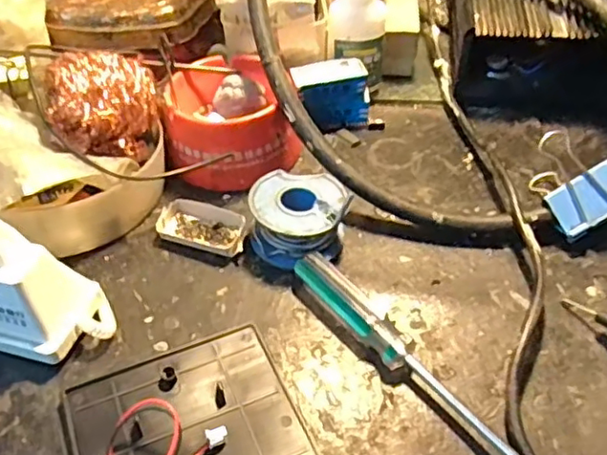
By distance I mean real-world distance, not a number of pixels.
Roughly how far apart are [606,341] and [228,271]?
0.618ft

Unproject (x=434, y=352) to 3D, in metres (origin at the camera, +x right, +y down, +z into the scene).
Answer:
(0.061, 0.059, 0.299)

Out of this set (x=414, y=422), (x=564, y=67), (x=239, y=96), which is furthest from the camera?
(x=564, y=67)

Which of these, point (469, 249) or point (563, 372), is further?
point (469, 249)

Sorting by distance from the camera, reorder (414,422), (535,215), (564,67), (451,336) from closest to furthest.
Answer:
(414,422), (451,336), (535,215), (564,67)

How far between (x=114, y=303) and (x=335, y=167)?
142 mm

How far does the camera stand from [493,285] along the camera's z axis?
0.33 metres

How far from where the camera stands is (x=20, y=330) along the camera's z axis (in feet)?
0.93

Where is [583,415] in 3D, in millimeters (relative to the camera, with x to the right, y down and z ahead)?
(121, 81, 280)

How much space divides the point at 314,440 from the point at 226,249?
117mm

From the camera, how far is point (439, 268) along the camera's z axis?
0.34 meters

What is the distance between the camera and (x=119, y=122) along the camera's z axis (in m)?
0.35

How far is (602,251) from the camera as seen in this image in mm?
346

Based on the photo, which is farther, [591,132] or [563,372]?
[591,132]

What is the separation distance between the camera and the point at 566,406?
11.12 inches

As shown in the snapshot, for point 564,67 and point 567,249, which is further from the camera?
point 564,67

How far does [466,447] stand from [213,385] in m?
0.11

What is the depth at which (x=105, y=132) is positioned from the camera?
1.139 feet

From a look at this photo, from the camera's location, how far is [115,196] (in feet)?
1.11

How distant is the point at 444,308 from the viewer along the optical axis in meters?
0.32

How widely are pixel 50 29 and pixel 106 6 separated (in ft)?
0.14

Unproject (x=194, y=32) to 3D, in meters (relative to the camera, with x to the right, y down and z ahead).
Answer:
(-0.078, -0.140, 0.434)

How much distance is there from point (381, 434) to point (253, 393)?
0.06 metres
